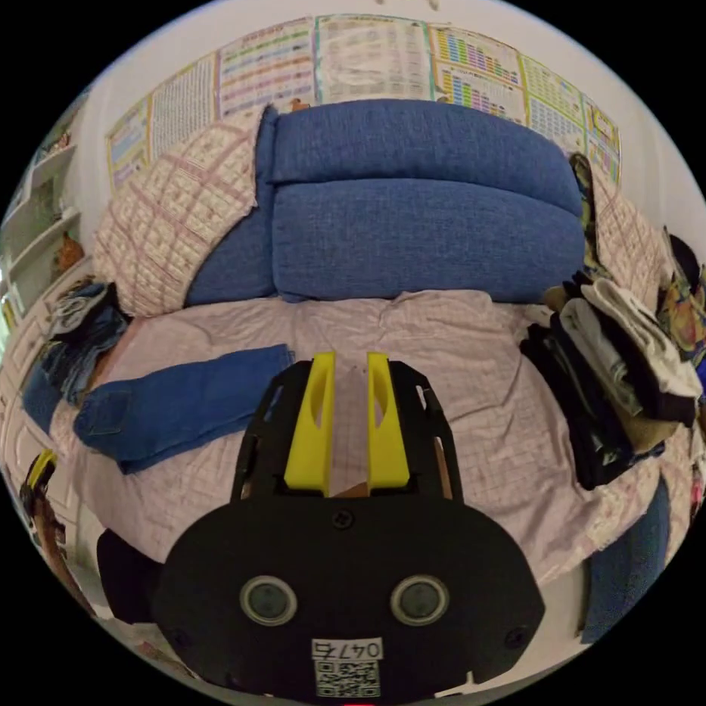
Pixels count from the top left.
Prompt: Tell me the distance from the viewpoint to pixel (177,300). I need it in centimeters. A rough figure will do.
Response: 74

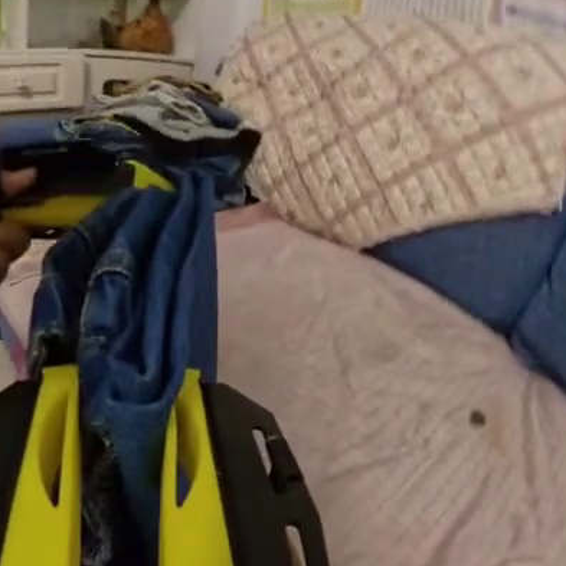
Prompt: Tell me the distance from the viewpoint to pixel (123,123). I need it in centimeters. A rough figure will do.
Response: 112

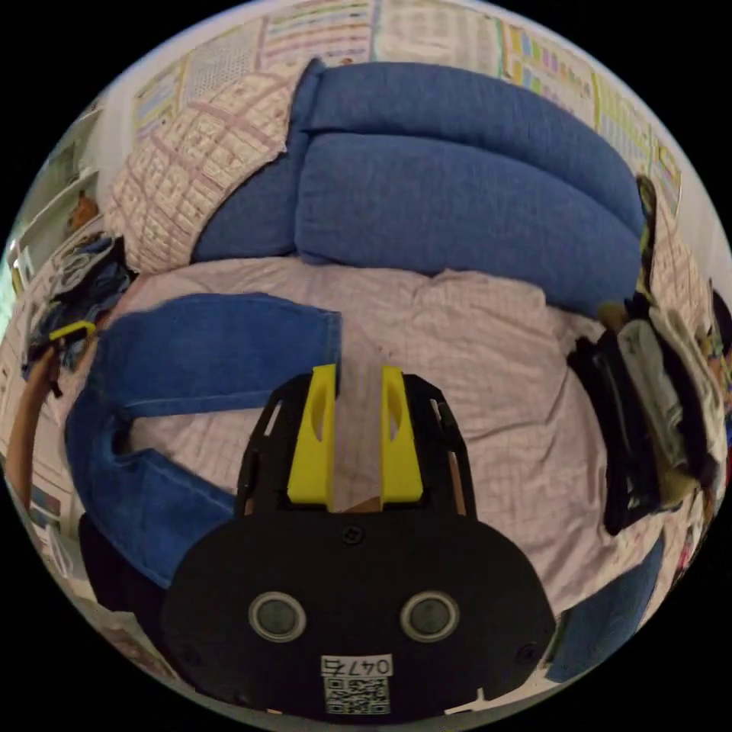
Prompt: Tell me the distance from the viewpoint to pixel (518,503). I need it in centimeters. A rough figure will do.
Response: 26

